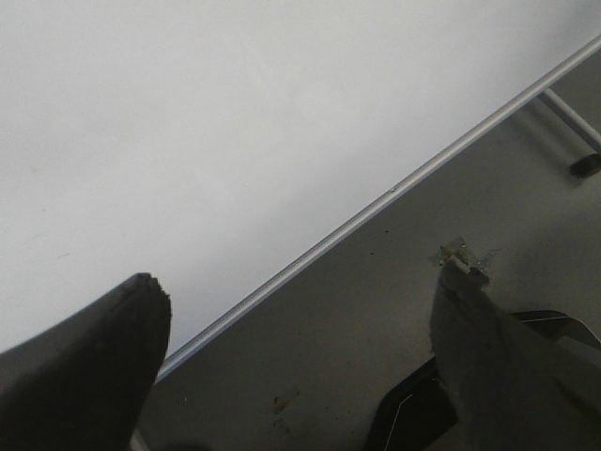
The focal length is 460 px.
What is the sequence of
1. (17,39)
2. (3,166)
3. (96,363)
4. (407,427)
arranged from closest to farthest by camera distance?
(96,363)
(17,39)
(3,166)
(407,427)

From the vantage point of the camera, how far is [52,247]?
1.084 ft

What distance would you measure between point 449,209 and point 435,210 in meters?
0.035

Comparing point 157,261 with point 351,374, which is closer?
point 157,261

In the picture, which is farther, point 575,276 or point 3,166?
point 575,276

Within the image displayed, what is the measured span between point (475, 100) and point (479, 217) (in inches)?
29.70

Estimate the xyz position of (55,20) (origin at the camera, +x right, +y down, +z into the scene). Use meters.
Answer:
(-0.140, -0.105, 0.264)

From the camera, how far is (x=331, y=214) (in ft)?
1.474

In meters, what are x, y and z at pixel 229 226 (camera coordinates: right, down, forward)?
(-0.062, 0.019, 0.396)

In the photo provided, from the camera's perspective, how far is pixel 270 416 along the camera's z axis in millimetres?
1048

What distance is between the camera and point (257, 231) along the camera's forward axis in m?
0.415

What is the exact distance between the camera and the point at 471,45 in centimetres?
42.2

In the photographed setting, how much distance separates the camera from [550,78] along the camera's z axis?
0.499m

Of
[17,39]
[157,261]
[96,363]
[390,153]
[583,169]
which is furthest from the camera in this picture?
[583,169]

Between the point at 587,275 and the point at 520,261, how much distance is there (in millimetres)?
150

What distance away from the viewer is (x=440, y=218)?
116.1 cm

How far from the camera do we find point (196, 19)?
0.300 meters

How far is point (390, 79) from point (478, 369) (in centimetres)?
34.1

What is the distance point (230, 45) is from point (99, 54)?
0.277ft

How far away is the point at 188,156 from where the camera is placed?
34.5 centimetres

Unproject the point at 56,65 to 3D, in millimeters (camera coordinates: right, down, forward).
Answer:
(-145, -83, 276)

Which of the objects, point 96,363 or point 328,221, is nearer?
point 96,363

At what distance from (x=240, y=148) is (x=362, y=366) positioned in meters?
0.839
